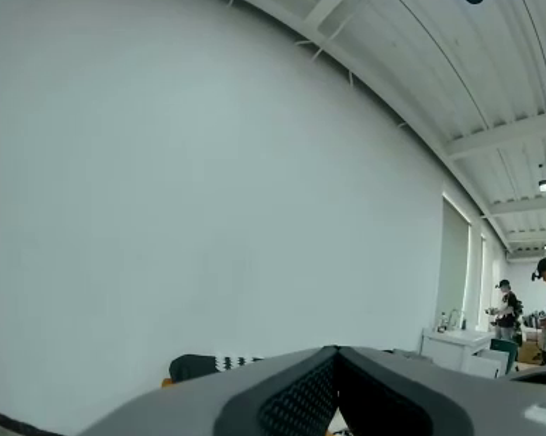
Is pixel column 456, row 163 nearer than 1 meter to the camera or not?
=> No
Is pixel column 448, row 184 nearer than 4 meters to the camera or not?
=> Yes
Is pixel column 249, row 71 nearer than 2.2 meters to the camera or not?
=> Yes
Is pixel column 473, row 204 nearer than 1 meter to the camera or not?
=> No
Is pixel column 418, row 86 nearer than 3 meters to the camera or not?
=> Yes
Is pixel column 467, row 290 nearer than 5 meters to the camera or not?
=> Yes
